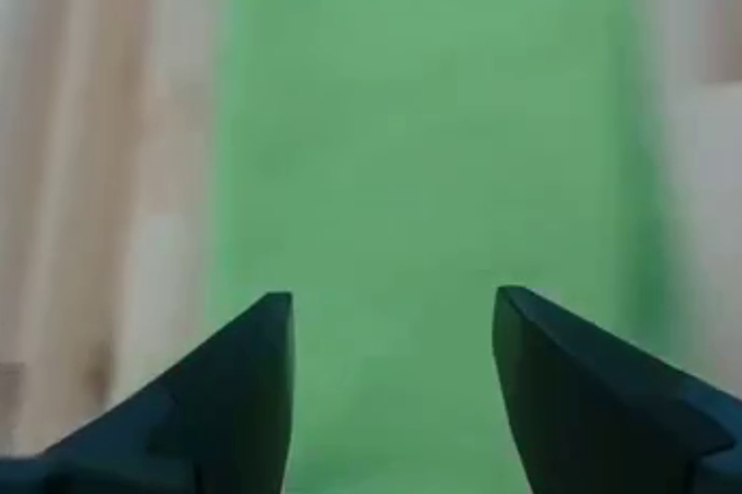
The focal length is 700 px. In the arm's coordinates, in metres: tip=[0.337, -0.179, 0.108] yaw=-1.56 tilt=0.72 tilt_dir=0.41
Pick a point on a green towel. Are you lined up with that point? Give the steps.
Green towel: at (436, 173)
Where the gripper would land, going straight down: (486, 370)
Gap right in the image ~ -0.012 m
Gap up in the image ~ 0.066 m
Image right, in the arm's axes = (cos(yaw), sin(yaw)) = (cos(-1.56), sin(-1.56)) = (0.011, -1.000)
Image up, in the arm's axes = (-sin(yaw), cos(yaw)) = (1.000, 0.011)
Move = gap right * image right + gap up * image up = -0.012 * (0.011, -1.000) + 0.066 * (1.000, 0.011) = (0.066, 0.013) m
Target = tip + move = (0.337, -0.179) + (0.066, 0.013) = (0.403, -0.166) m
Length of the move = sqrt(0.066**2 + 0.013**2) = 0.067 m
Lined up (within 0.02 m)? 0.067 >= 0.02, so no
